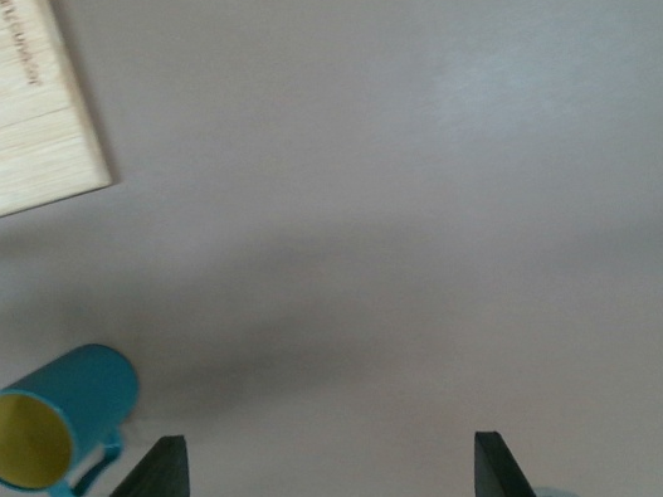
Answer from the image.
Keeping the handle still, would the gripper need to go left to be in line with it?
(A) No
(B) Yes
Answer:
(B)
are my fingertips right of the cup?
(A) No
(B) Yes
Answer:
(B)
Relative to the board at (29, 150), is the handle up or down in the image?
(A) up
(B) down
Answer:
(B)
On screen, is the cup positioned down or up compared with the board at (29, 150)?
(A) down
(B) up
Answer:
(A)
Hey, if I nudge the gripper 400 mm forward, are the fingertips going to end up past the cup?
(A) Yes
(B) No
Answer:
(A)
